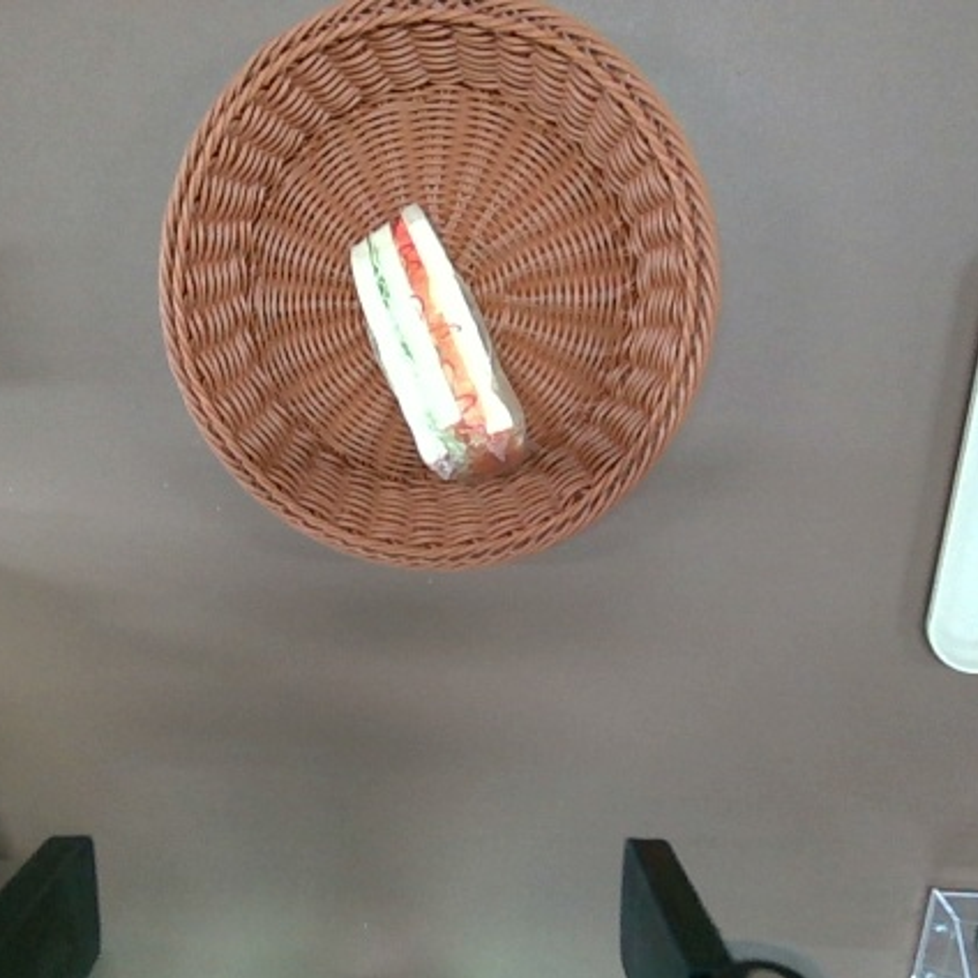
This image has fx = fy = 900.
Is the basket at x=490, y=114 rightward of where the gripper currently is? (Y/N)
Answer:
Y.
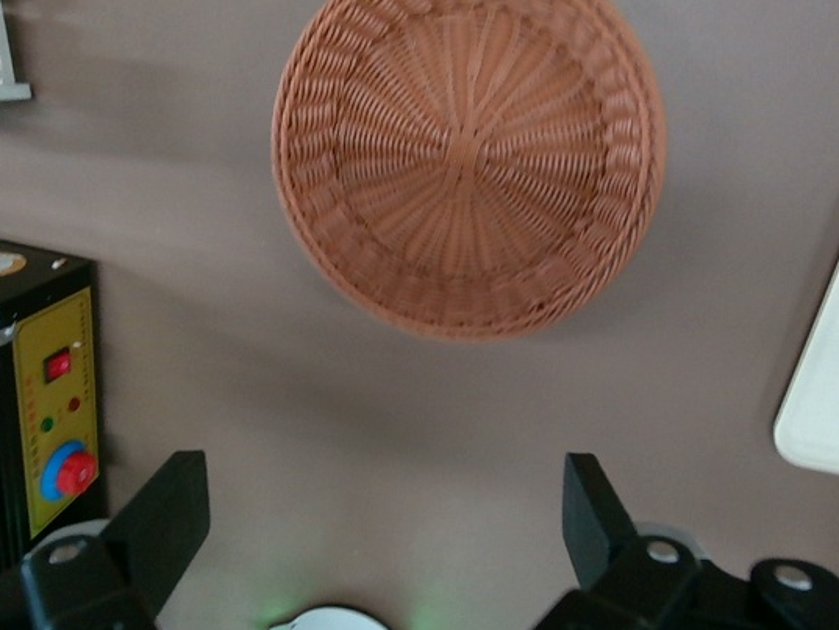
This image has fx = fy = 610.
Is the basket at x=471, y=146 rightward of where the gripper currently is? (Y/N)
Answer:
Y.
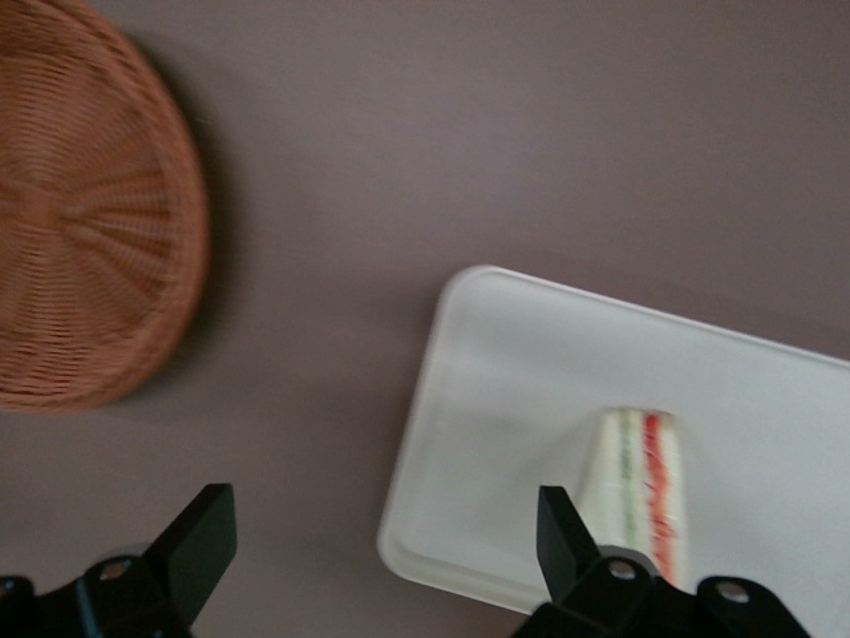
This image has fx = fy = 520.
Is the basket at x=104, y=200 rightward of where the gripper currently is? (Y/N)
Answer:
N.
